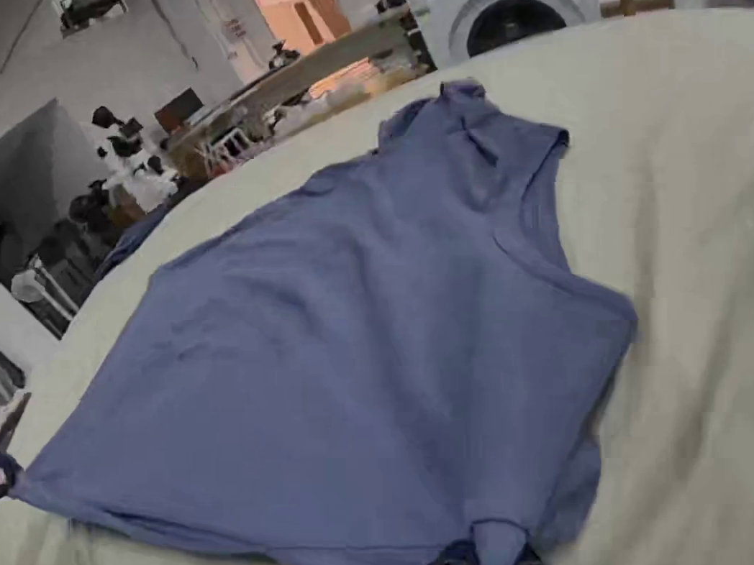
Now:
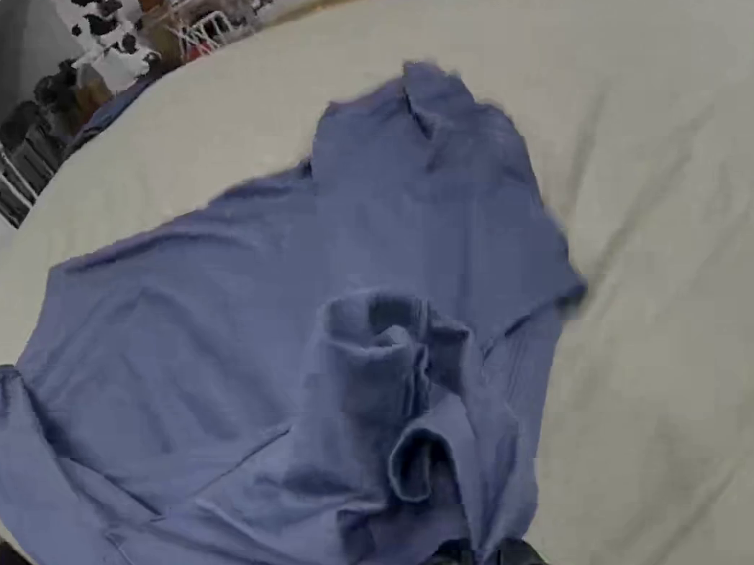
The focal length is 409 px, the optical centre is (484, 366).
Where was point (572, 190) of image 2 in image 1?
[649, 299]
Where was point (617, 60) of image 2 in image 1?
[651, 125]
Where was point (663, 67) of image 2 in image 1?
[702, 124]
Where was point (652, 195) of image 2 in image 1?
[744, 288]
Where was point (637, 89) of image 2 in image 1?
[684, 155]
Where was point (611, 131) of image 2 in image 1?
[673, 212]
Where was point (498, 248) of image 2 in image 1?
[578, 396]
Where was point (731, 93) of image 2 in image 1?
out of view
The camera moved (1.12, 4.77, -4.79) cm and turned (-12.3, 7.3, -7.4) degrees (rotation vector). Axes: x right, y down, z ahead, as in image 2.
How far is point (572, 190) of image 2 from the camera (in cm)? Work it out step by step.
Match in image 1: (649, 299)
Lens distortion: too large to triangulate
Depth by eye ≈ 25.7 cm
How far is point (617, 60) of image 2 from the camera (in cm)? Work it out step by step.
Match in image 1: (651, 125)
Lens distortion: too large to triangulate
Depth by eye ≈ 33.5 cm
